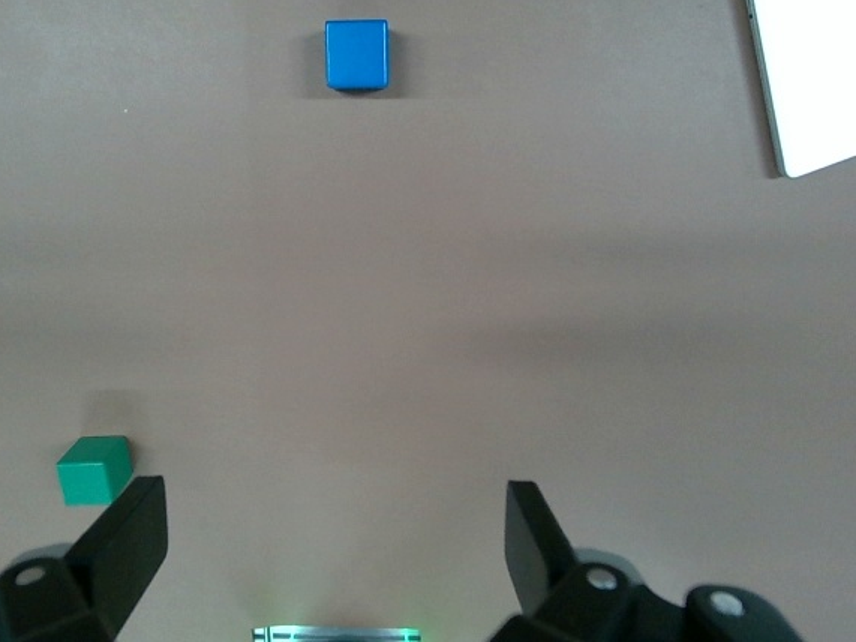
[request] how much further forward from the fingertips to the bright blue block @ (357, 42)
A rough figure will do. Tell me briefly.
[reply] Approximately 31 cm.
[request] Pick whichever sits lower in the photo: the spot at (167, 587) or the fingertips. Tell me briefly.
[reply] In the photo, the spot at (167, 587) appears lower than the fingertips.
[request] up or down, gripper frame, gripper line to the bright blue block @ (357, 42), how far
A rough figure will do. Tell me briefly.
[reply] 21 cm up in the wrist view.
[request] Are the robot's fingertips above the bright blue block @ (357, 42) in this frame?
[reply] No.
